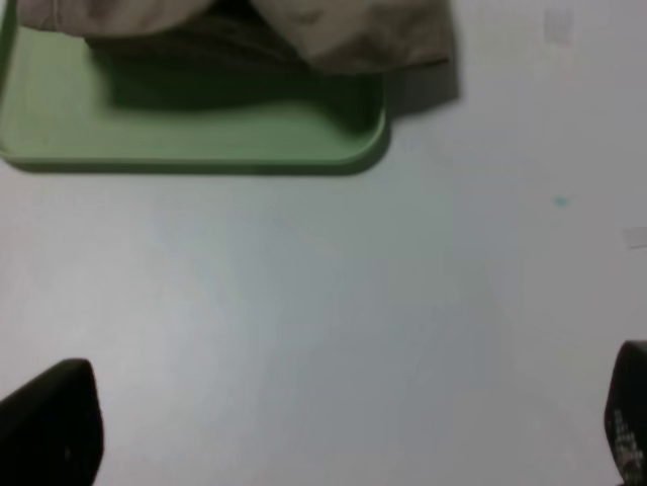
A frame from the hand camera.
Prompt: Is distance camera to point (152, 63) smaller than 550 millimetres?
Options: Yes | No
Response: Yes

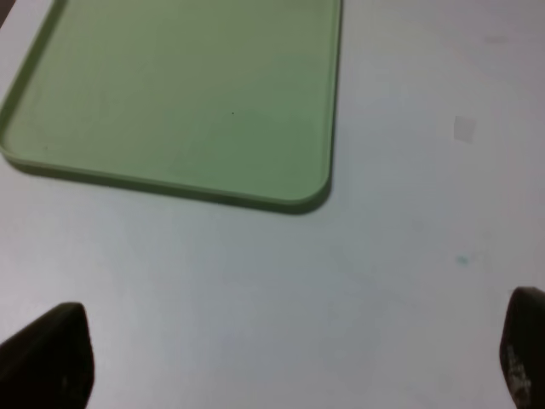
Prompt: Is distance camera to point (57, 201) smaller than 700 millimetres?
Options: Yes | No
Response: Yes

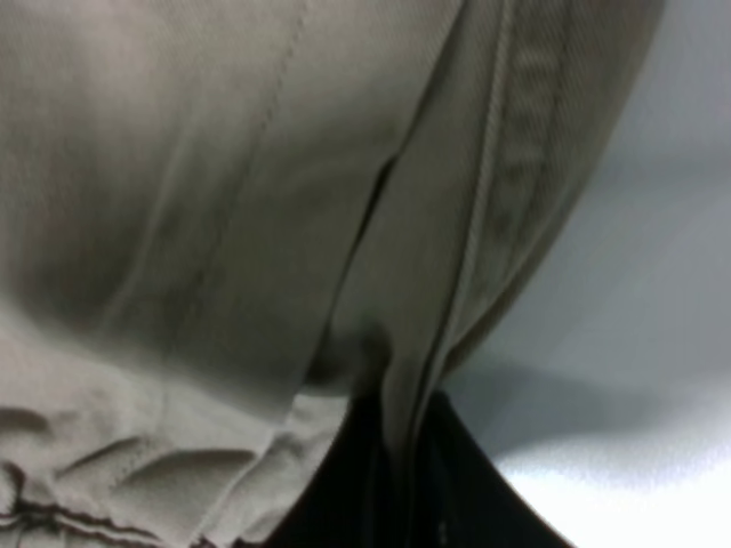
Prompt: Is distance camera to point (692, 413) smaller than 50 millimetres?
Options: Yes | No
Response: No

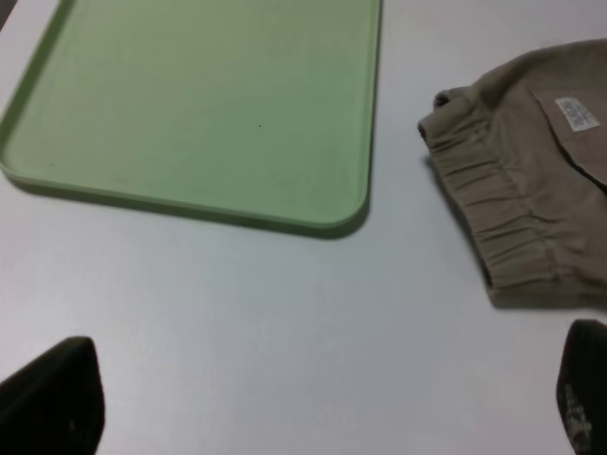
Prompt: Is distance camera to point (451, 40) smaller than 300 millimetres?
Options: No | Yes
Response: No

